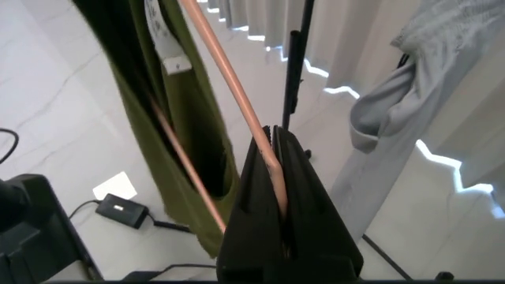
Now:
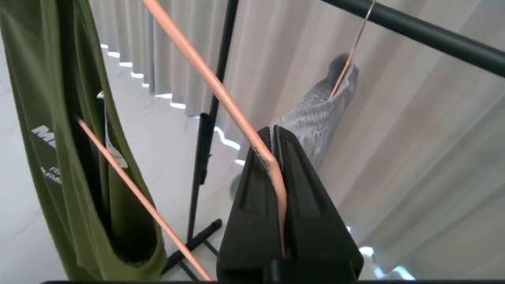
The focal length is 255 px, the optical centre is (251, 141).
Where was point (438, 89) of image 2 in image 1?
out of view
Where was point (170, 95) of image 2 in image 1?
[247, 28]
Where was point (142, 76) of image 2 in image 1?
[218, 10]
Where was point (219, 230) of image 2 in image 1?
[310, 161]
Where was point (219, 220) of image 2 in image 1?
[309, 151]
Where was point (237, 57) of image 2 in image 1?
out of view
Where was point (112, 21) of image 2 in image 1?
out of view
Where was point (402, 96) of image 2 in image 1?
out of view
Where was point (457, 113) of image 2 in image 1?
out of view
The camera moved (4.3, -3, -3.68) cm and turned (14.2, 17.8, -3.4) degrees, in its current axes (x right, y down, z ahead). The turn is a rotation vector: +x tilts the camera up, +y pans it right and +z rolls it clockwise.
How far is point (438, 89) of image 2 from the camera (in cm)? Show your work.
Match in image 1: out of view, so can't triangulate
Depth by eye ≈ 82.1 cm
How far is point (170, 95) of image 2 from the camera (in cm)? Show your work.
Match in image 1: (247, 28)
Lens distortion: small
With the camera's turn undone = (247, 28) rotated by (-14.2, -17.8, 3.4) degrees = (173, 92)
Shift in x = 173 − 170 = 3 px, too small to triangulate
Depth by eye ≈ 193.6 cm
